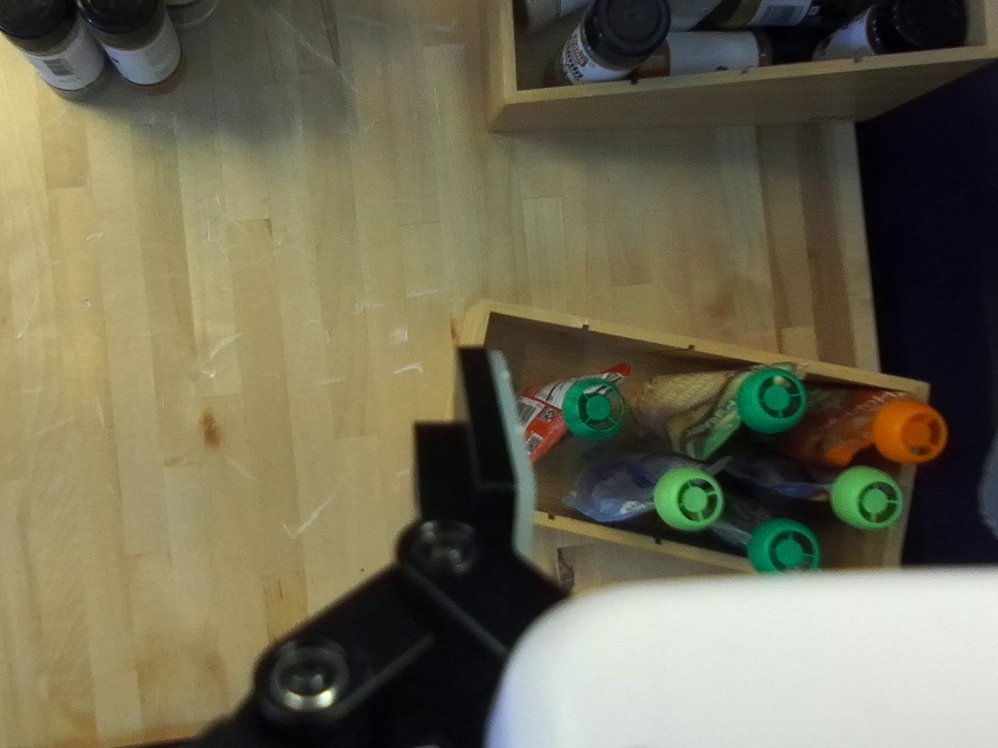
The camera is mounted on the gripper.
Taking x to grow rightward, would the offset dx = x_object - x_centre for the orange cap @ (909, 427) be negative or positive?
=> Positive.
If the orange cap @ (909, 427) had to be moved to sit on the centre marker, should it go right or left?
=> Left.
